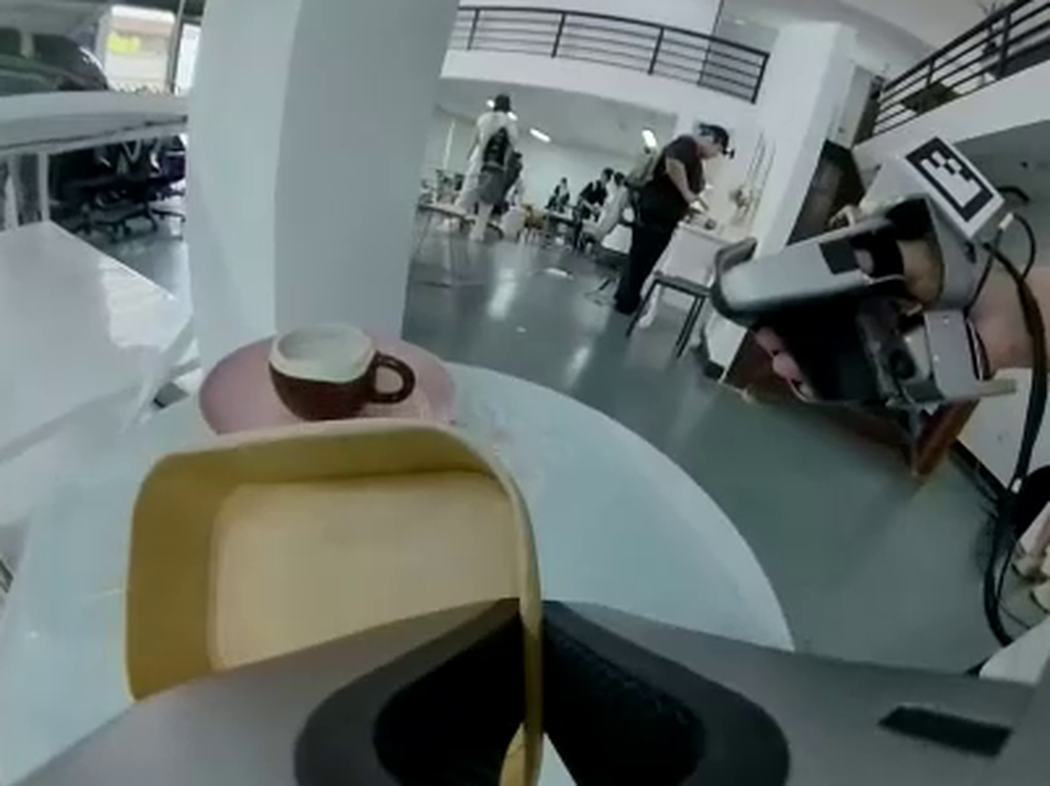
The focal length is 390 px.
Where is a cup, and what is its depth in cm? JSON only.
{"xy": [325, 369], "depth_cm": 32.7}
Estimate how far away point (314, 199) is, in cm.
37.4
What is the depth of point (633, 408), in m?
1.740
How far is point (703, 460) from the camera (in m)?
1.532
